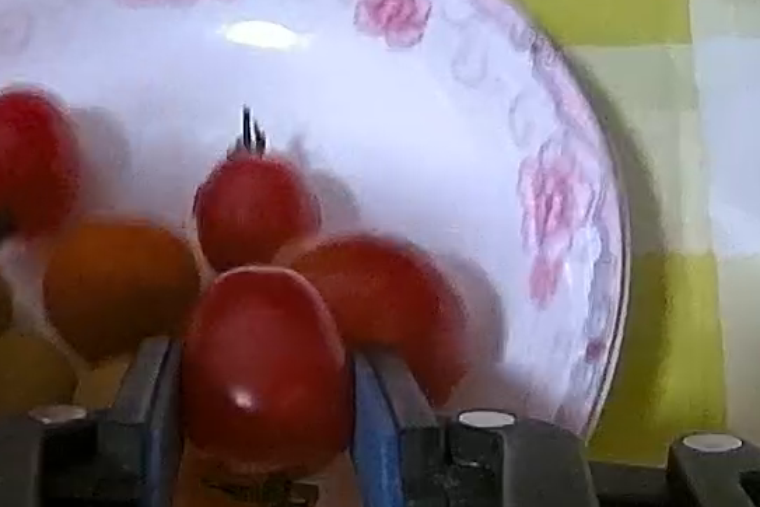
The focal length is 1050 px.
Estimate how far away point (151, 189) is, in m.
0.24
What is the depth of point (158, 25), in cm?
25.8
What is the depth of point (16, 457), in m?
0.09
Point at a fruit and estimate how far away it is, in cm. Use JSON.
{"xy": [11, 154], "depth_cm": 22.3}
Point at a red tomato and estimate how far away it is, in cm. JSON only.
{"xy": [261, 369], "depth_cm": 13.3}
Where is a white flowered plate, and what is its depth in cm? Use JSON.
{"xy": [440, 122], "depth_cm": 22.9}
